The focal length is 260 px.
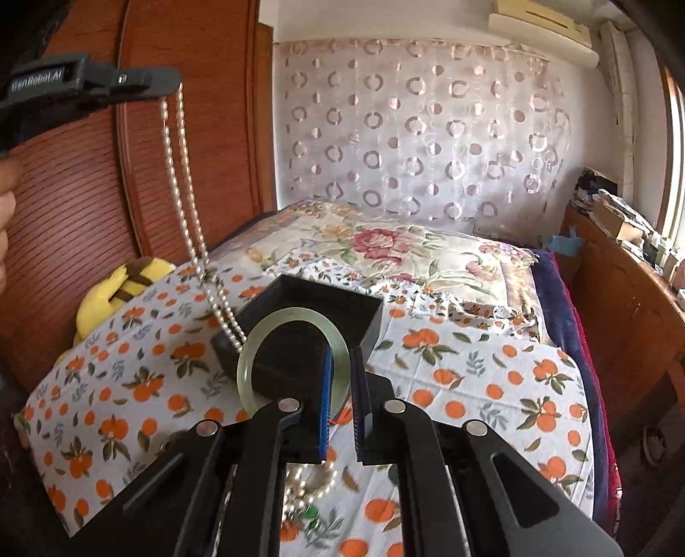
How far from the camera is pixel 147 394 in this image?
0.216 metres

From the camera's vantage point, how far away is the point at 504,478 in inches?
1.86

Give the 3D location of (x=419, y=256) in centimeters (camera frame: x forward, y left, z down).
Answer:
(103.8, -31.8, -13.1)

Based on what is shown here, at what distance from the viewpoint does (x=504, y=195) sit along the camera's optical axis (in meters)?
1.600

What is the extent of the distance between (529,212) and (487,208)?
0.348 metres

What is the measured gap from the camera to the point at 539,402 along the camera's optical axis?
0.676ft

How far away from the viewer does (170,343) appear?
28.2 cm

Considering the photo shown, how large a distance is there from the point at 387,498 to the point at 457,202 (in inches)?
80.21

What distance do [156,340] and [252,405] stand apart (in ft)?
0.803

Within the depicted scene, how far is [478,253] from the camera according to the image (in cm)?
106.8

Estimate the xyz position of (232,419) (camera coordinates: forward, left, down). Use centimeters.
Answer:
(21.0, 10.1, 12.1)

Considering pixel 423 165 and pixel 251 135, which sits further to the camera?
pixel 423 165

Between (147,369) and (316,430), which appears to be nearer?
(316,430)

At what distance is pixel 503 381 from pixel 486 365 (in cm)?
2.9

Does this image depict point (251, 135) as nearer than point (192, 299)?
No

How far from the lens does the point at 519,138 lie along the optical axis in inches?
52.08

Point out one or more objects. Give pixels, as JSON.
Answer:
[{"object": "green bangle", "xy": [265, 338]}, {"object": "pearl necklace", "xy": [179, 203]}, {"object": "black box", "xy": [300, 325]}]

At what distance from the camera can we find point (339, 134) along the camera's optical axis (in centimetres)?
184.2
